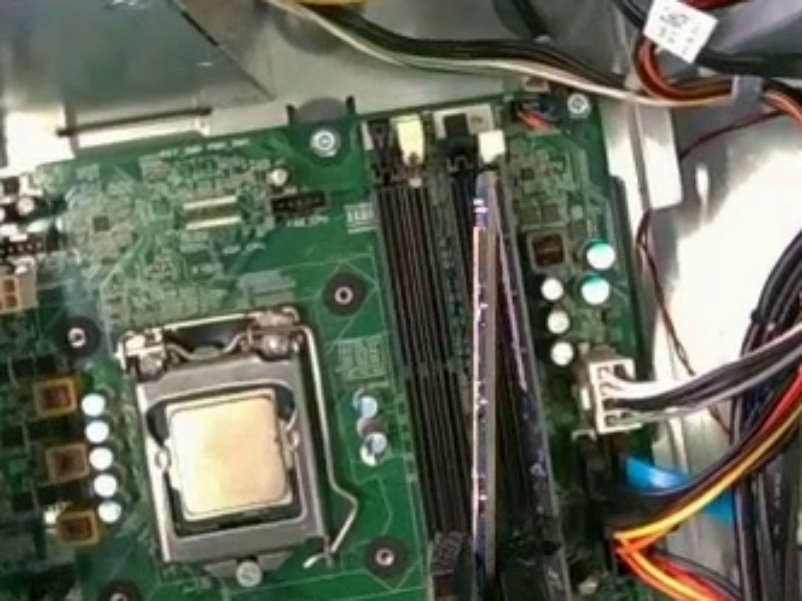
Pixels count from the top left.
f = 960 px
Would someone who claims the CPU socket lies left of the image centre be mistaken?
no
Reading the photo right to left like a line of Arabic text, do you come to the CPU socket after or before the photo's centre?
after
